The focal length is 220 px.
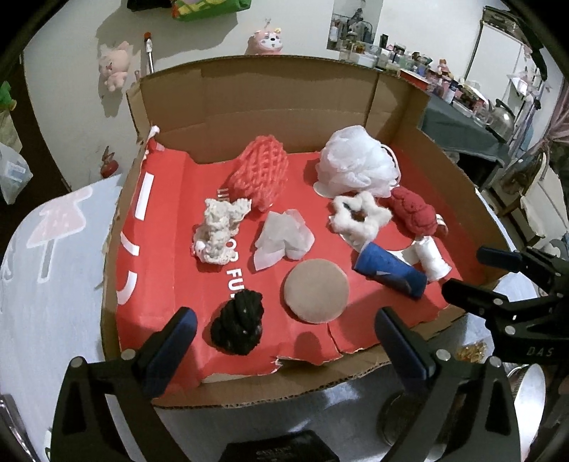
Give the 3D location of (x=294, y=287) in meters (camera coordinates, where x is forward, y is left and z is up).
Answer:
(0.168, -0.008, -0.032)

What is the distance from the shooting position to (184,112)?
0.190m

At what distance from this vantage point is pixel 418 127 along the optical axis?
23.8 centimetres

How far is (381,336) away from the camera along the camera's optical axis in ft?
0.302

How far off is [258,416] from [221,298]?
98 mm

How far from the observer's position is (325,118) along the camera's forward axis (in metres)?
0.244

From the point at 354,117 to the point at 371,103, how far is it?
0.033 m

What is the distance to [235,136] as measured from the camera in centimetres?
23.8

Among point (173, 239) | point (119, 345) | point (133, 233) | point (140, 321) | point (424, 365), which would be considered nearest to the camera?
point (424, 365)

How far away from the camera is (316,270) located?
0.177 metres

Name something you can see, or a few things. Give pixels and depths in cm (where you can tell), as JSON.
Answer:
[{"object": "cardboard tray", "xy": [398, 117], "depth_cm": 25.3}, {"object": "coral net sponge", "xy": [259, 170]}, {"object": "black yarn knot", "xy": [237, 325], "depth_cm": 12.6}]

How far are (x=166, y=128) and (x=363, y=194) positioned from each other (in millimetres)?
234

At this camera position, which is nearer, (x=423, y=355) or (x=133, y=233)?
(x=423, y=355)

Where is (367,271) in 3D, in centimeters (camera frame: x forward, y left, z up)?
(18.3, -7.3, -2.2)

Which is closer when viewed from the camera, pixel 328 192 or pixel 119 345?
pixel 119 345

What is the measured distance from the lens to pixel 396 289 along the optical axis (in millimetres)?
181

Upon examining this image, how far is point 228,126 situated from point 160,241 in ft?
0.507

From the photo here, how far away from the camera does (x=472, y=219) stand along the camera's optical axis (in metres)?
0.188
